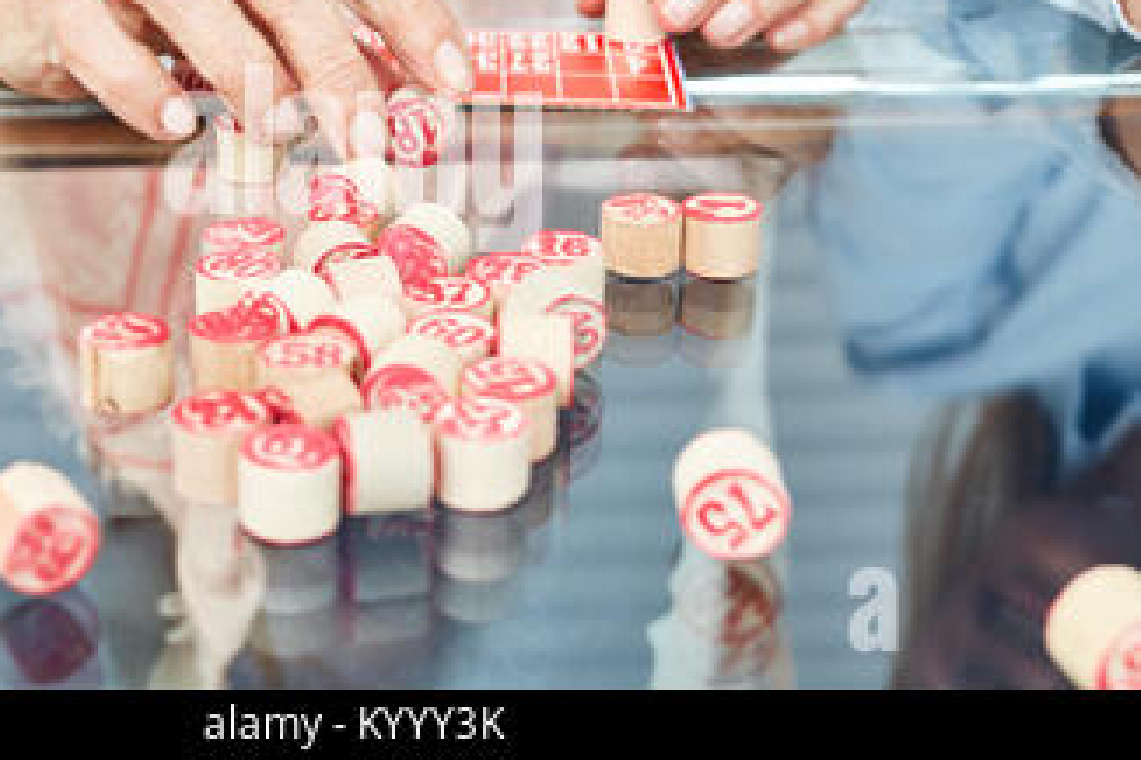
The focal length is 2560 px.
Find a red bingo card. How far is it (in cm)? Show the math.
Location: (568, 68)
Opposite edges: (362, 40), (684, 82)
Size in pixels = √((684 - 362)² + (82 - 40)²) = 325 px
Real size ≈ 10.1 cm
Distance = focal length × real size / size in pixels = 2560 × 10.1 / 325 = 79.6 cm
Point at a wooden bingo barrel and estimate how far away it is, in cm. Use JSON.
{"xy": [36, 530], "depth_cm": 55.6}
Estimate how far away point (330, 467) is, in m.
0.573
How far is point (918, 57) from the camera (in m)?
0.805
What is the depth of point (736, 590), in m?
0.556
